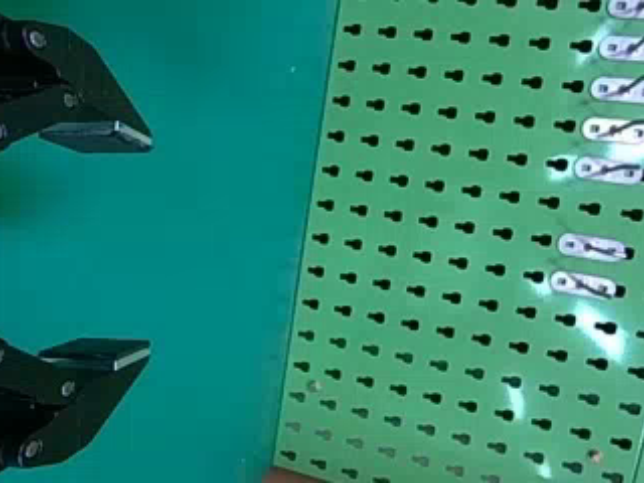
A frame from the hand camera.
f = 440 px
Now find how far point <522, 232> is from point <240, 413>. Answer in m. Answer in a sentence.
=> Point <240, 413> and point <522, 232> sit about 0.471 m from each other.
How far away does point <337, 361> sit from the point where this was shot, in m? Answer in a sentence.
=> The camera depth at point <337, 361> is 0.710 m.
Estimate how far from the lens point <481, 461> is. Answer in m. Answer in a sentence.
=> From the lens, point <481, 461> is about 0.658 m away.
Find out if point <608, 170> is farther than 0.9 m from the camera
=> No
